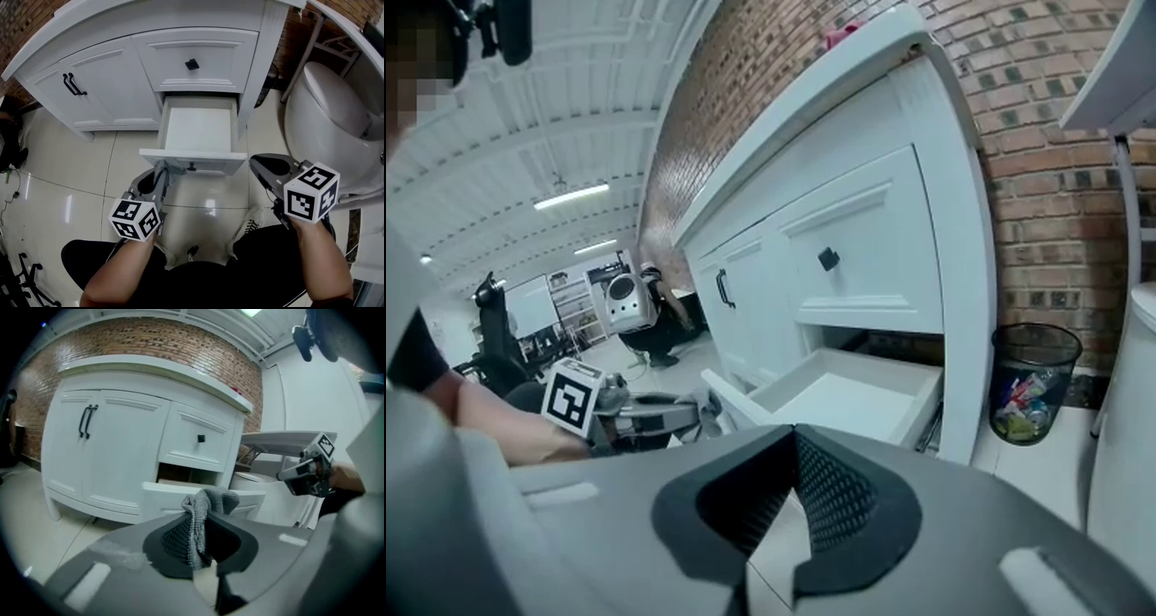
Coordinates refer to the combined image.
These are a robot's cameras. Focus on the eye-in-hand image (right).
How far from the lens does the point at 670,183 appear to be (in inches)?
88.66

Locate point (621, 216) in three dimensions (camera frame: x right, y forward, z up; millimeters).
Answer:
(-3429, 4424, 2061)

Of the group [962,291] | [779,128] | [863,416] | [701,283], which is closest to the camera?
[962,291]

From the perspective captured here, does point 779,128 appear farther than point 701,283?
No

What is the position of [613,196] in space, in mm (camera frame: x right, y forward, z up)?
(-3181, 3765, 2226)

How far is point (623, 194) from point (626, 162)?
100.2 centimetres

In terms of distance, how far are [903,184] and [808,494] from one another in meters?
0.282

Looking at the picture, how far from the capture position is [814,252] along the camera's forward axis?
35.1 centimetres

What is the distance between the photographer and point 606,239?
15.940ft

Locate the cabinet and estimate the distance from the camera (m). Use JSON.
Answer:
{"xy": [820, 268], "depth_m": 0.350}

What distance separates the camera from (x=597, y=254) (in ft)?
15.703

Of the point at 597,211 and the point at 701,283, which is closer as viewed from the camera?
the point at 701,283

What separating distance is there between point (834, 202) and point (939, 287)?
17.5cm

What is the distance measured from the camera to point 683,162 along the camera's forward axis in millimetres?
1797

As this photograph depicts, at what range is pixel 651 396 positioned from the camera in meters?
0.294

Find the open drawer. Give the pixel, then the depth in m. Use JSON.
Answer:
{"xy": [835, 392], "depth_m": 0.394}

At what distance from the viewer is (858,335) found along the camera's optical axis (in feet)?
1.861

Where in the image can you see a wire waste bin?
(1032, 378)

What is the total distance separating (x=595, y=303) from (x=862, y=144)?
248.49 inches

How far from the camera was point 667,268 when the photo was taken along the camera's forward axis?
3.561m
